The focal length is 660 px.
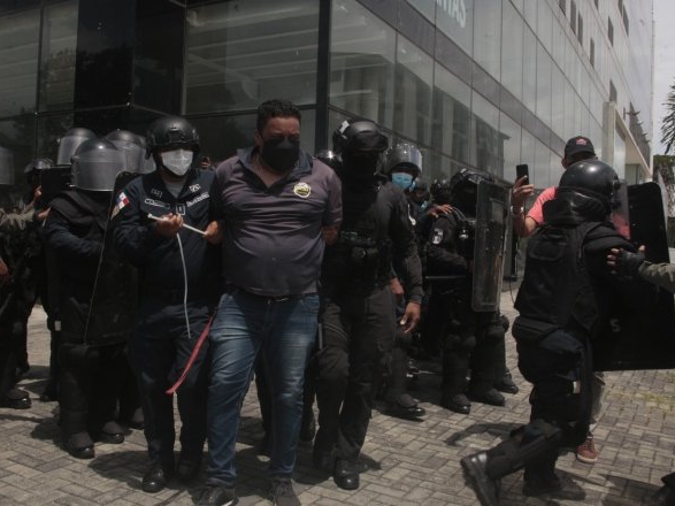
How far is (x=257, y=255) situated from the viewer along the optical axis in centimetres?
321

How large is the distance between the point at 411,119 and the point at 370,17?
2.18 m

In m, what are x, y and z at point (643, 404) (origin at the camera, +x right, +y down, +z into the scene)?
(2.71, 1.34, 6.02)

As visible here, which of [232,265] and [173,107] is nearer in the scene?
[232,265]

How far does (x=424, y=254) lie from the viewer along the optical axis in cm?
565

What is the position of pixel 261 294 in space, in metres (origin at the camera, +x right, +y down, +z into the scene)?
(-0.37, 0.21, 3.27)

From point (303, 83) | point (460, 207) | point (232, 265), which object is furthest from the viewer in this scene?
point (303, 83)

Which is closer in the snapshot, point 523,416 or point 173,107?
point 523,416

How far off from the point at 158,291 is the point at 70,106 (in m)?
7.87

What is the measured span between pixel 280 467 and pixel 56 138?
28.4ft

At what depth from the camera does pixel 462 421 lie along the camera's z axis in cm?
513

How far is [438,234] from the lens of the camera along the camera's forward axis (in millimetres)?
5562

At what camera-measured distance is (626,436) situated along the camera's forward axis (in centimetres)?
496

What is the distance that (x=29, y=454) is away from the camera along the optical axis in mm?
3933

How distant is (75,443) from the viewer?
12.9ft

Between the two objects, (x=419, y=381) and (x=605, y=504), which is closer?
(x=605, y=504)

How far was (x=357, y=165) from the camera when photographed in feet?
12.5

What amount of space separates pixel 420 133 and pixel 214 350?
958cm

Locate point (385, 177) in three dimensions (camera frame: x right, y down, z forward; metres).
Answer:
(0.29, -0.45, 3.98)

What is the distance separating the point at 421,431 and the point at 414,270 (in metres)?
1.34

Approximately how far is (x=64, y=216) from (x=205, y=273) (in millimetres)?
1187

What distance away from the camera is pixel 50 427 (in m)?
4.48

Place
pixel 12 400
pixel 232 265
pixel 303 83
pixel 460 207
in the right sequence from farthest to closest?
pixel 303 83
pixel 460 207
pixel 12 400
pixel 232 265
